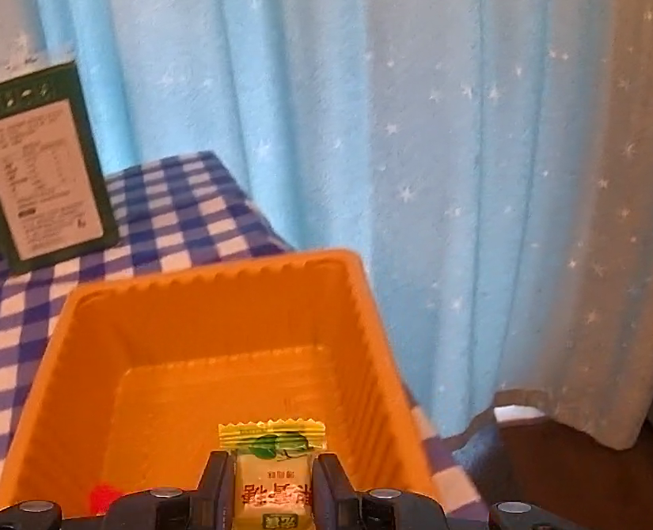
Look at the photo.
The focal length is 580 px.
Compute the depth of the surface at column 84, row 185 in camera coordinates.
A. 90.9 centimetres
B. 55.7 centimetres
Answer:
B
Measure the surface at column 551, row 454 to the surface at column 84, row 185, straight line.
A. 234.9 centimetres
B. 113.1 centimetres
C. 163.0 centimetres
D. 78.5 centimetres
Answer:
B
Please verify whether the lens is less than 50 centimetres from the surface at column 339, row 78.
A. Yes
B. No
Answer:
B
